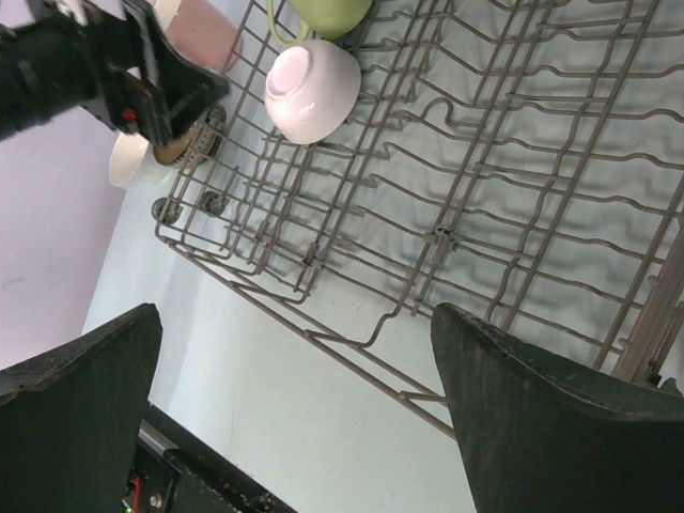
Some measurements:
From the camera's view, relative to the white bowl at pixel x=315, y=74, the dish rack at pixel x=516, y=191 is on the right.
In image terms, the vertical direction the dish rack at pixel x=516, y=191 must move to reach the pink cup is up.
Distance to the camera of the pink cup, compared with the dish rack at pixel x=516, y=191: farther.
In the image, the dish rack at pixel x=516, y=191 is, relative to the pink cup, on the right.
Sliding the white bowl at pixel x=315, y=74 over to the dish rack at pixel x=516, y=191 would move it in the image in this vertical direction: down.
